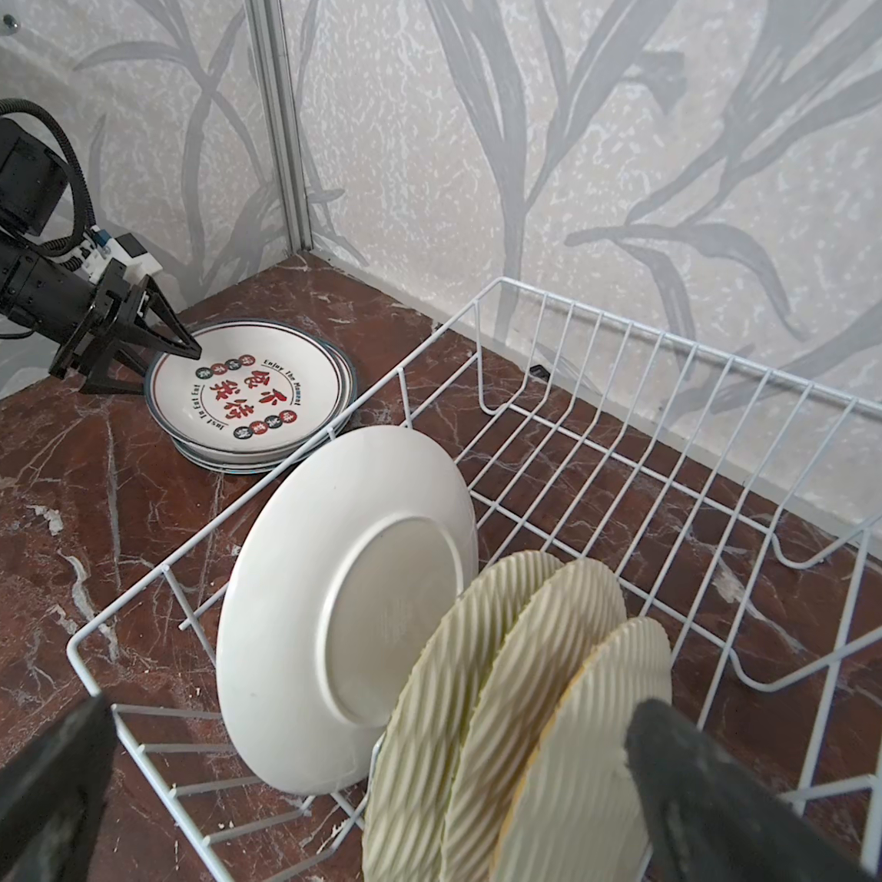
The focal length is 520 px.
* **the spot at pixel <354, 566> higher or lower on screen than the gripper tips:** higher
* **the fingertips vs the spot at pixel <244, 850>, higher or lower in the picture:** higher
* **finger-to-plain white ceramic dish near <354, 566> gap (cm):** 17
